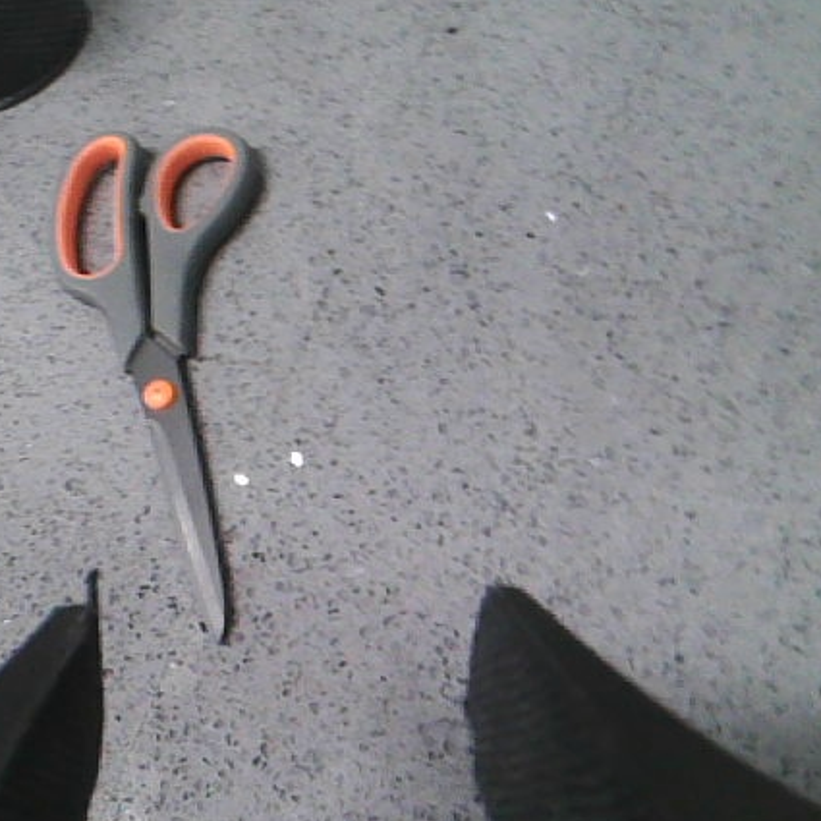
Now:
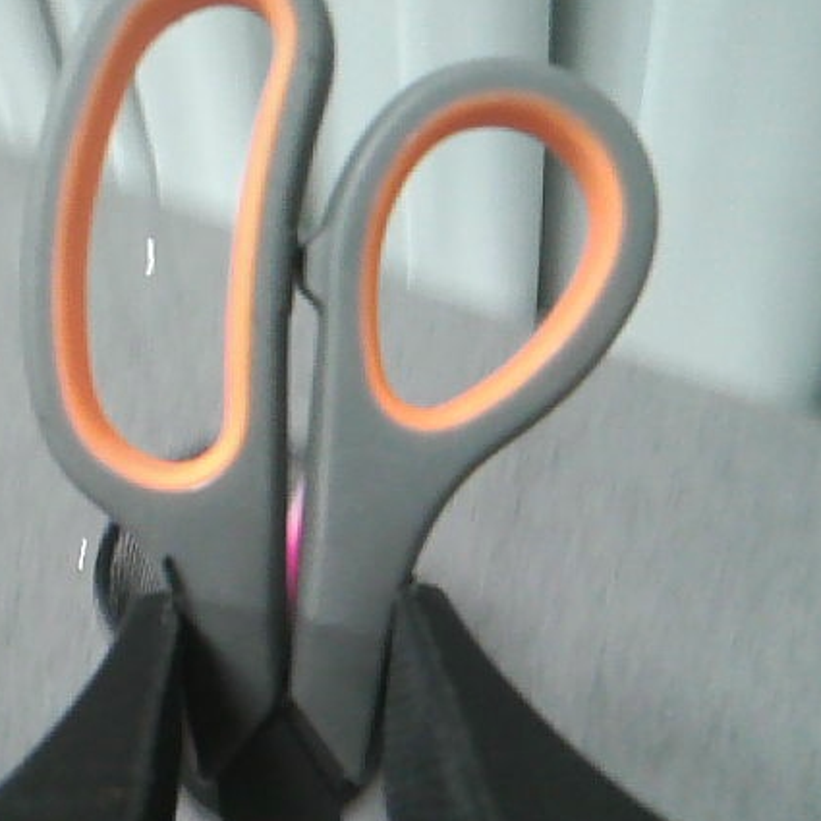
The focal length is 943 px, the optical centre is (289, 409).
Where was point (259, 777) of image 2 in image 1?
moved
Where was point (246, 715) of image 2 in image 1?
moved
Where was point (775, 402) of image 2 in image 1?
out of view
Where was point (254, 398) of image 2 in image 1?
moved
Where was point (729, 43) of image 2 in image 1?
out of view
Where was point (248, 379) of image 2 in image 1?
moved
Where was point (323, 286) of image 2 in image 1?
moved
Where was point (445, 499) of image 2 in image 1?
moved
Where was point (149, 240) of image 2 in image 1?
out of view
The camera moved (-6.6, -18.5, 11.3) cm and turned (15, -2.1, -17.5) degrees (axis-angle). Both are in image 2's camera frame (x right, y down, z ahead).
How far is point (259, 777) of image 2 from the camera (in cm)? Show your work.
Same point in image 1: it moved, so can't triangulate
Estimated depth ≈ 10.9 cm
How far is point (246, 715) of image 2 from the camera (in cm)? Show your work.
Same point in image 1: it moved, so can't triangulate
Estimated depth ≈ 10.7 cm
